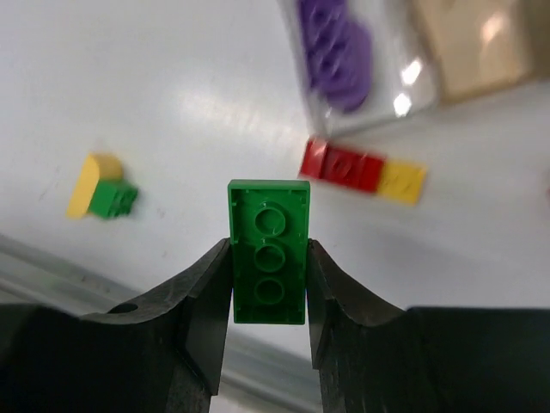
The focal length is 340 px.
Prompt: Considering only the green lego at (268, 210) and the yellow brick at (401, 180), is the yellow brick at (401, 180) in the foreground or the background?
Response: the background

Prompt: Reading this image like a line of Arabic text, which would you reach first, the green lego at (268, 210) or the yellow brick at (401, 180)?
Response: the yellow brick

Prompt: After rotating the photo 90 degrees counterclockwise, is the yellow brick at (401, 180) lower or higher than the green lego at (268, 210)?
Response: higher

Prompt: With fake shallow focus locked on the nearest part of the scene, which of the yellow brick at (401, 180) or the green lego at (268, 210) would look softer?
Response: the yellow brick

